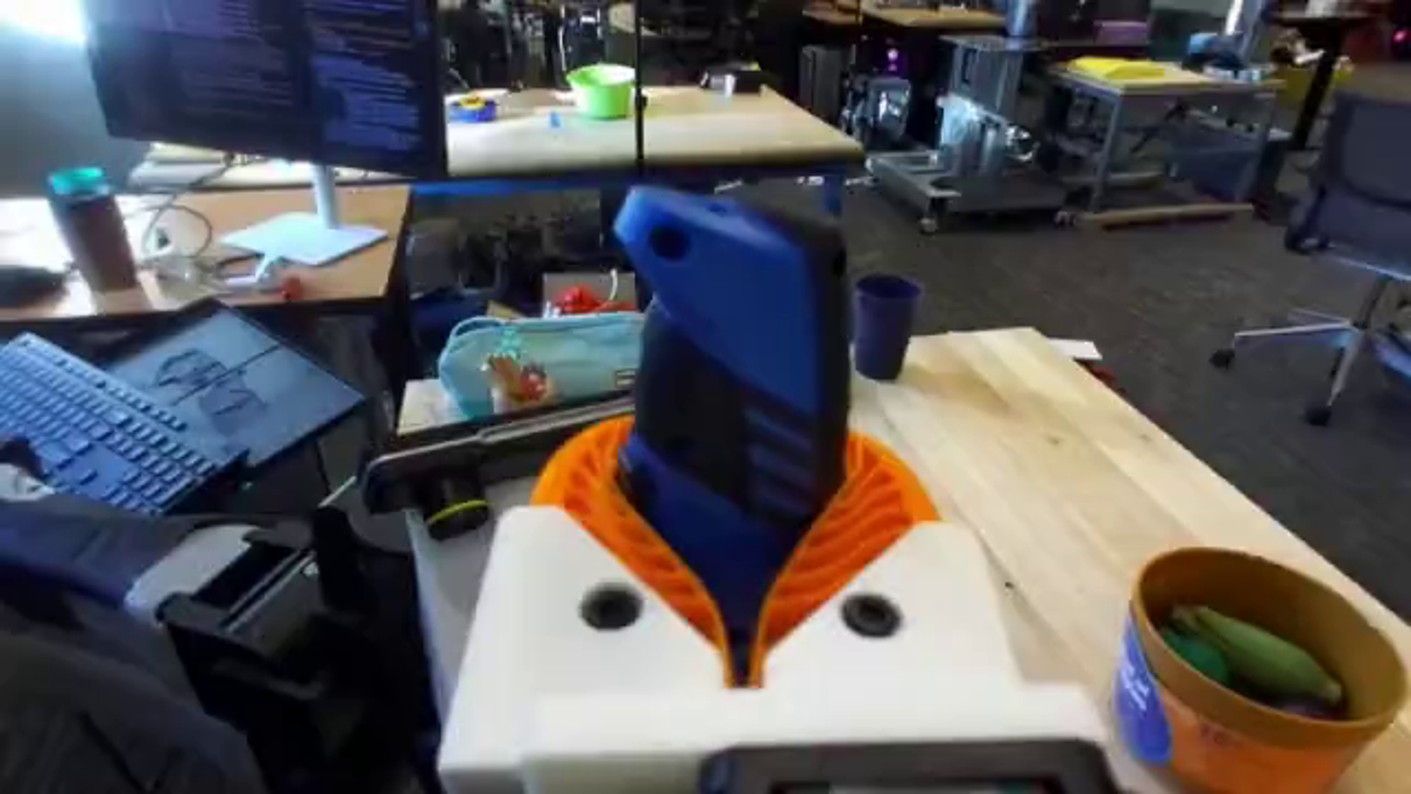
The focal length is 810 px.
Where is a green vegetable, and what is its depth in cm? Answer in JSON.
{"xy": [1271, 662], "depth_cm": 48.7}
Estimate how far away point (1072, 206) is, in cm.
447.1
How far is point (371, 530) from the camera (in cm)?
27.6
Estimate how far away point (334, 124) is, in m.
1.353
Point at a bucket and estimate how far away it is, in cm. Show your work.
Pixel: (600, 80)
Opposite edges: (574, 91), (631, 91)
Span in pixels = 631 - 574 = 57 px
Real span: about 18.2 cm
Distance = focal length * real span / span in pixels = 810 * 18.2 / 57 = 258.6 cm
